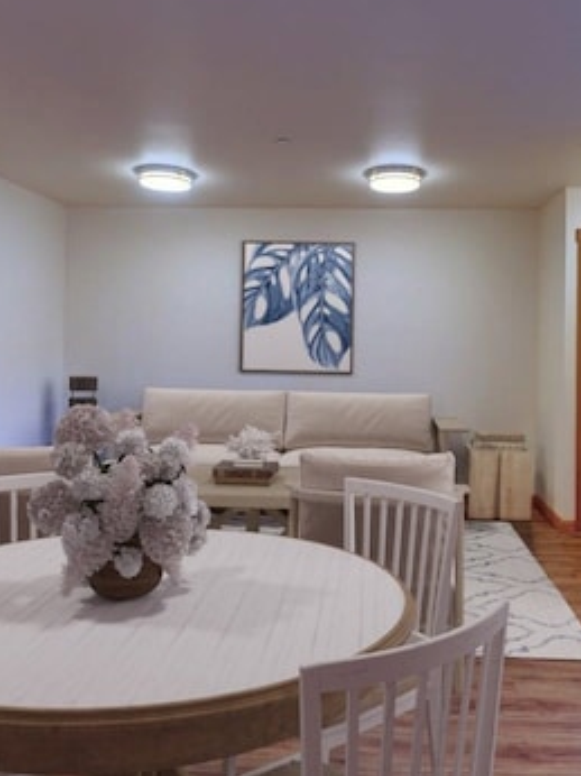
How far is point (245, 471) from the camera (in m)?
3.498
